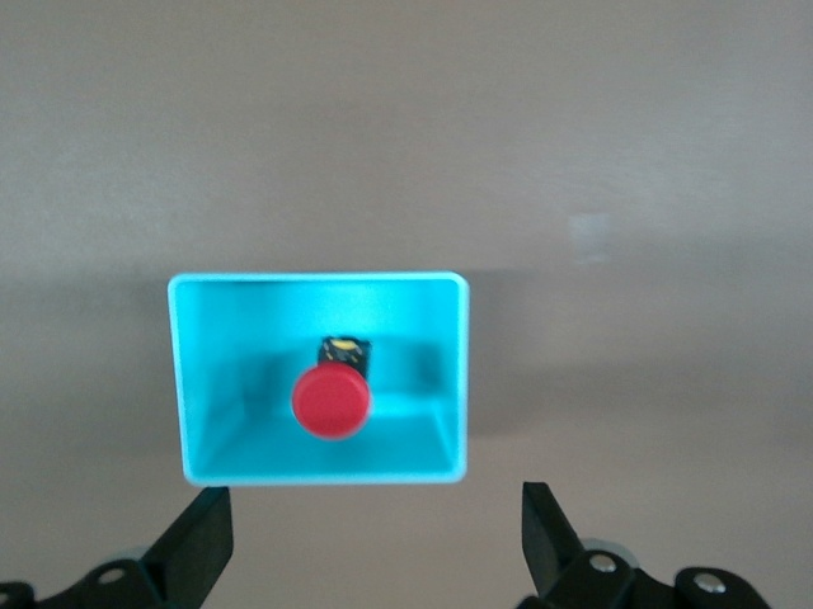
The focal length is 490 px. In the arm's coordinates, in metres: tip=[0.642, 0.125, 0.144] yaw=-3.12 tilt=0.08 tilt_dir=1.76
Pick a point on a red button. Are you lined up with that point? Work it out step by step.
Red button: pixel (332, 393)
Spot straight below the gripper: (390, 368)
Offset right in the picture ≈ -0.026 m
Offset up in the picture ≈ 0.011 m (as if seen from straight overhead; perspective puts the point's pixel below the landing spot)
Picture right, in the arm's axes = (cos(yaw), sin(yaw)) = (cos(-3.12), sin(-3.12)) = (-1.000, -0.022)
Picture up, in the arm's axes = (-sin(yaw), cos(yaw)) = (0.022, -1.000)
Move = offset right × picture right + offset up × picture up = -0.026 × (-1.000, -0.022) + 0.011 × (0.022, -1.000) = (0.026, -0.010) m
New position = tip + move = (0.642, 0.125) + (0.026, -0.010) = (0.668, 0.115) m
Length of the move = √(0.026² + (-0.010)²) = 0.028 m
Lined up (within 0.02 m)? 0.028 ≥ 0.02, so no
